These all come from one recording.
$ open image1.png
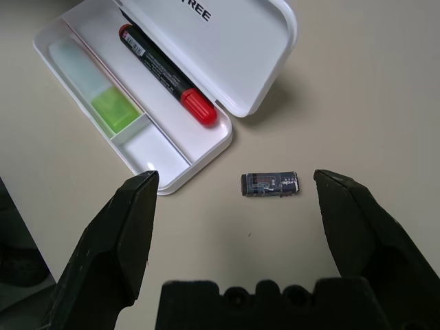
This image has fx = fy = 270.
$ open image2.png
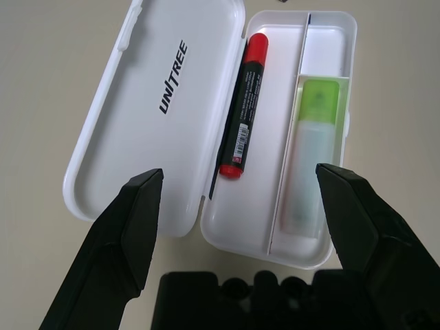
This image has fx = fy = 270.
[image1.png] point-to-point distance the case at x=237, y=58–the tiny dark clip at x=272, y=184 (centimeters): 9.6
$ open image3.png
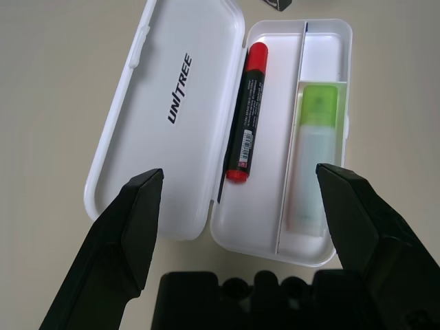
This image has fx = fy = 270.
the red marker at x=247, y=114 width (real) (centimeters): 1.8
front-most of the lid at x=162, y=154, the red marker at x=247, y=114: lid
